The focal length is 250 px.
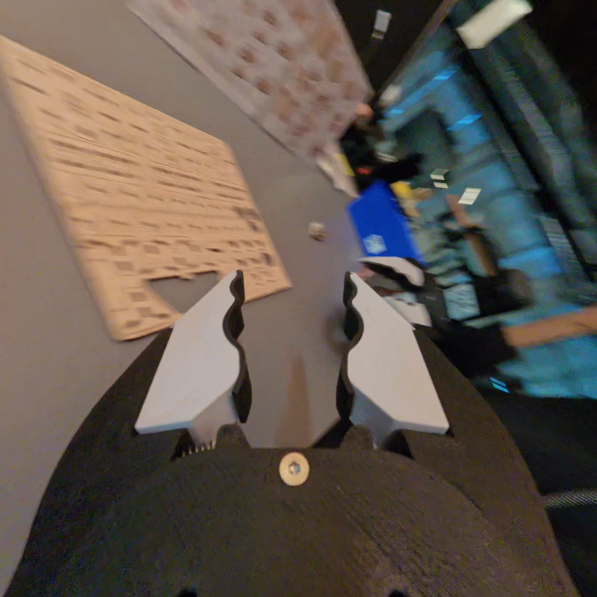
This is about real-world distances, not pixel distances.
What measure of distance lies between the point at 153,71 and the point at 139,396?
31.6 centimetres

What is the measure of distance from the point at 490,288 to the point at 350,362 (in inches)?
11.01

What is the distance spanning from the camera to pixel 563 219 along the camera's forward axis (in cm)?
422.7

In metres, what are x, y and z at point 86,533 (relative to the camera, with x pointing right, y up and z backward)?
(-0.038, -0.042, -0.045)

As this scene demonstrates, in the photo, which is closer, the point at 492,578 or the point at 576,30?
the point at 492,578

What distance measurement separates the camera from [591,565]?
0.149m

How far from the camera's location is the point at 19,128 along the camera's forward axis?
0.441 ft

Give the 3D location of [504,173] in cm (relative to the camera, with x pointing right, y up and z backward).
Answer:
(389.6, 236.4, -473.0)

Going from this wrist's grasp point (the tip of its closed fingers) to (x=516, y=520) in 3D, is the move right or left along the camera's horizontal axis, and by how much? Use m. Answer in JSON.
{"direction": "right", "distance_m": 0.041}

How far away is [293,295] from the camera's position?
0.973 ft

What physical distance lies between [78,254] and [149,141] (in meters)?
0.122

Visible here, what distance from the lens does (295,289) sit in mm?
303

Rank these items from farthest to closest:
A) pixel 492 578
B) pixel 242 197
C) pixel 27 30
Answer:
pixel 242 197
pixel 27 30
pixel 492 578

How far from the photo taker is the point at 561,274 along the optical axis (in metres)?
4.574

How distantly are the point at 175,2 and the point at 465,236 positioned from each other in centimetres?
179.0

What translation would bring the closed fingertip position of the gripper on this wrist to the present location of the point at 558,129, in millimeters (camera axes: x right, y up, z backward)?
(3796, 2452, -3503)

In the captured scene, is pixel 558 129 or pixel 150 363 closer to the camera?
pixel 150 363

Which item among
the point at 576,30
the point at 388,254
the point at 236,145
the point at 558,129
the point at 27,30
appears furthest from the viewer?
the point at 558,129

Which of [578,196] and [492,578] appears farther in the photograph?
[578,196]

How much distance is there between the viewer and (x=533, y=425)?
0.241 meters

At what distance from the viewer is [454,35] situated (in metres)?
4.872

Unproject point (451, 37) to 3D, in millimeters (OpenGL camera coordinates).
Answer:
(2993, 5107, -4906)

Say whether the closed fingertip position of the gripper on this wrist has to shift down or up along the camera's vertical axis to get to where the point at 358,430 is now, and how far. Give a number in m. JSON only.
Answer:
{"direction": "down", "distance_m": 0.046}

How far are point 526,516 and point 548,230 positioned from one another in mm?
6419

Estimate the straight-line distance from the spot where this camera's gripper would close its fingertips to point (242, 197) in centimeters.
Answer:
17.2

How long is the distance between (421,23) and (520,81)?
18.685ft

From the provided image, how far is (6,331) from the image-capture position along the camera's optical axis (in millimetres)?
104
